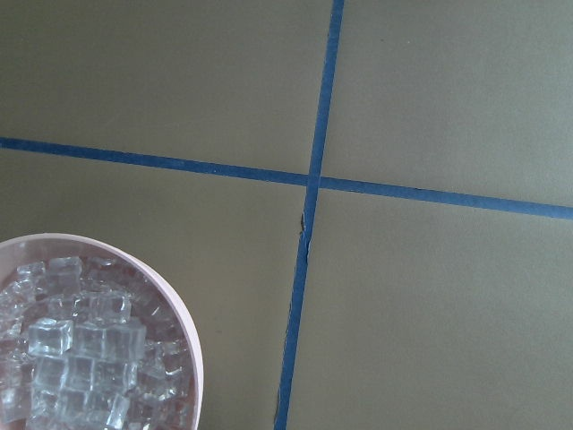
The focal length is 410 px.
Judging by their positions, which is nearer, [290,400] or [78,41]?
[290,400]

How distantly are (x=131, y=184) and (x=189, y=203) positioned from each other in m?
0.06

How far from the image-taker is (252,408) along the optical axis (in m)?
0.35

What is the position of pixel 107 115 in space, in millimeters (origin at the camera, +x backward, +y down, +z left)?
(-379, -90, 164)

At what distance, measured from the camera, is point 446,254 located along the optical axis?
354 millimetres

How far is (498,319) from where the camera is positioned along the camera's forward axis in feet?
1.14

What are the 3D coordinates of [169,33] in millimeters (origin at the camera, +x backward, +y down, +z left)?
(-381, -166, 108)

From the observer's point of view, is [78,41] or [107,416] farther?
[78,41]

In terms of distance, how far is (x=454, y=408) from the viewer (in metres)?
0.34

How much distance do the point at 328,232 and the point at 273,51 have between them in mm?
170

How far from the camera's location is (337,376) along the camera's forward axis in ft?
1.15

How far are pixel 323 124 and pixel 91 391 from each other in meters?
0.28

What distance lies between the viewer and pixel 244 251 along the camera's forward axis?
363 millimetres

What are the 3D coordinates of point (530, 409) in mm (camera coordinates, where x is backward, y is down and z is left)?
(-342, 163, -201)

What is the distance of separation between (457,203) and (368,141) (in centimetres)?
9.3

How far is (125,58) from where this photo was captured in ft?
1.25

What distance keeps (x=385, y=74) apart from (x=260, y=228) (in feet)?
0.57

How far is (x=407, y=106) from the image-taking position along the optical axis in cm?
36.4

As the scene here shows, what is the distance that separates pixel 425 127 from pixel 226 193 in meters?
0.18

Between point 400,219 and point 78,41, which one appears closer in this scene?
point 400,219

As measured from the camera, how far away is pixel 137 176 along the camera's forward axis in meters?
0.37

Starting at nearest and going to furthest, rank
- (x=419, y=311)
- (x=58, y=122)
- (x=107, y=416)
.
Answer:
(x=107, y=416)
(x=419, y=311)
(x=58, y=122)

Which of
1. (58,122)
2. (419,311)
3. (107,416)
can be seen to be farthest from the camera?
(58,122)
